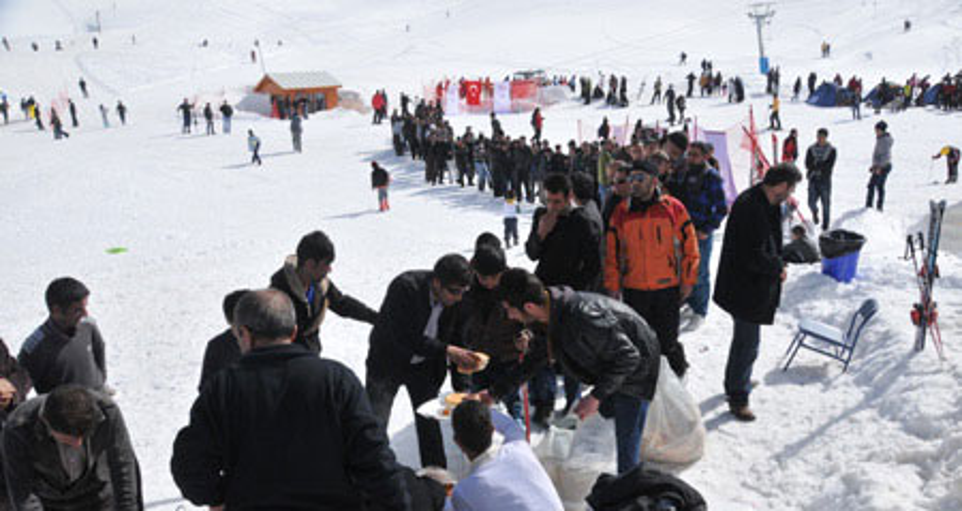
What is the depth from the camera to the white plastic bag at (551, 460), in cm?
427.0
